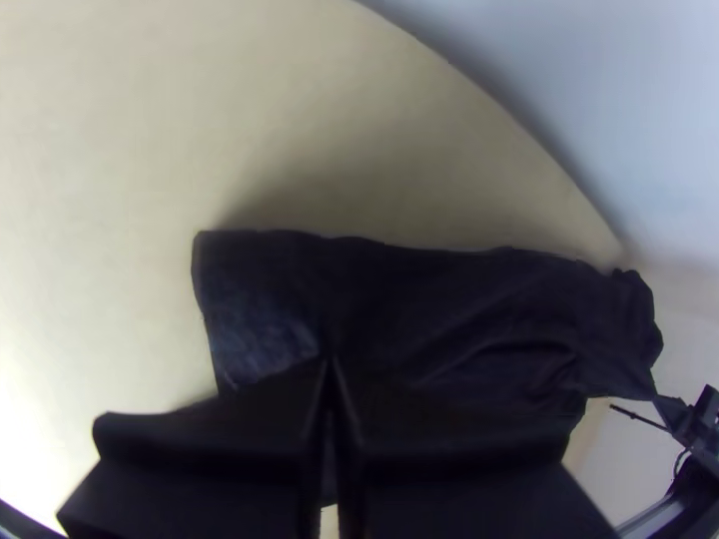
> Give me the range from the camera to the spot at pixel 122,374. Reply in plain English.
From where the picture was taken, the spot at pixel 122,374 is about 159 millimeters away.
> Give me the range from the camera to the spot at pixel 228,63. Reply in plain English.
From where the picture was taken, the spot at pixel 228,63 is about 165 millimeters away.
> Give me the range from the camera to the spot at pixel 336,104. Reply in plain English.
From where the picture was taken, the spot at pixel 336,104 is about 203 millimeters away.
> Give me the range from the camera to the spot at pixel 494,153. Reply in plain English.
From where the picture was taken, the spot at pixel 494,153 is about 284 millimeters away.
